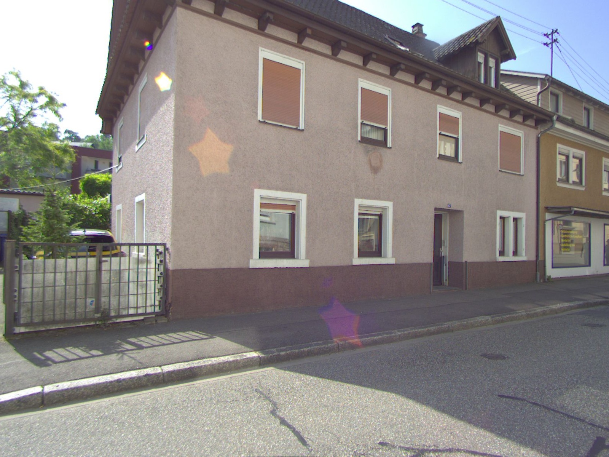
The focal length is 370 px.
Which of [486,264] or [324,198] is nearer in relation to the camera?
[324,198]

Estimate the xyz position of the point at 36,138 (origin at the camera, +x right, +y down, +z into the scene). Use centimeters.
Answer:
(-1552, -499, 2114)

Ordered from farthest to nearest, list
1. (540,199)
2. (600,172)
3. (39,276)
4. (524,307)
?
(600,172) → (540,199) → (524,307) → (39,276)

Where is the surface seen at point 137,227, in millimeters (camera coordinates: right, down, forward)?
(-4134, -11, 9135)

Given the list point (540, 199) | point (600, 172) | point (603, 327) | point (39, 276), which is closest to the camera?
point (39, 276)

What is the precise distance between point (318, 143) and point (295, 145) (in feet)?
2.03

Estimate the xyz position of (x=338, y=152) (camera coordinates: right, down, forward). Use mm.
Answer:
(732, -1602, 8302)

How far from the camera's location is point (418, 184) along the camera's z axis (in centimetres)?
982

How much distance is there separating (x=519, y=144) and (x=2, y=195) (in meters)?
19.4

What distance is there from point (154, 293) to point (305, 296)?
3.01 metres

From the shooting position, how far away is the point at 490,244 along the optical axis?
11.7 m

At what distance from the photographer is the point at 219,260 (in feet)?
22.3

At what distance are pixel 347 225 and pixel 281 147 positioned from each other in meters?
2.30

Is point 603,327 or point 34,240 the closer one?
point 34,240

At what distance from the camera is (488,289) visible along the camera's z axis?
417 inches

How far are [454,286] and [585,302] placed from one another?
121 inches

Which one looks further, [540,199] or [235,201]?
[540,199]

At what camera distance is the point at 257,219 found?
25.6 feet

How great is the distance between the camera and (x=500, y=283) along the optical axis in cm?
1175

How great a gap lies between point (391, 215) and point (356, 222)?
0.94 m

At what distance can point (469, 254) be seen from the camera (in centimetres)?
1112

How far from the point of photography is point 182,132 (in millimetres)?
6428

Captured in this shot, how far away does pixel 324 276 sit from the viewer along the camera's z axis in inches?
321
